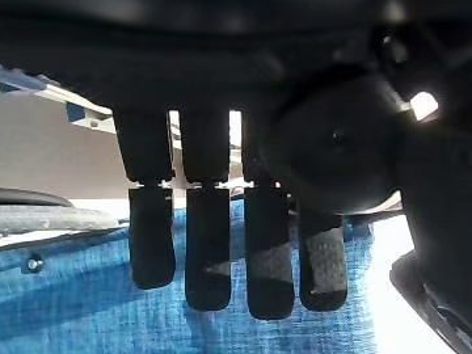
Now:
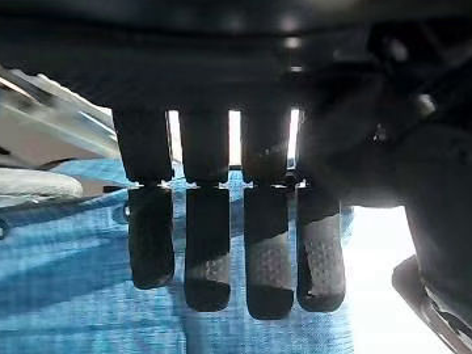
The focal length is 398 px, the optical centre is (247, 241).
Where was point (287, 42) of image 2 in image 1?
on the gripper
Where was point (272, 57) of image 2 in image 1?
on the gripper
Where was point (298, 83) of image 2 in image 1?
on the gripper
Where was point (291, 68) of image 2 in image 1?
on the gripper
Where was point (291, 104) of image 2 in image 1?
on the gripper
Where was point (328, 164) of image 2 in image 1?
on the gripper
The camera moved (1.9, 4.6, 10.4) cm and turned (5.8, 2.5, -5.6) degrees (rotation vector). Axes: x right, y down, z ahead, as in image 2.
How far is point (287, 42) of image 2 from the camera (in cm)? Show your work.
In image 1: it moves with the camera, so can't triangulate
Depth by eye ~ 5.6 cm
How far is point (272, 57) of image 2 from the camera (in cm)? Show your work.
In image 1: it moves with the camera, so can't triangulate
Depth by eye ~ 6.0 cm
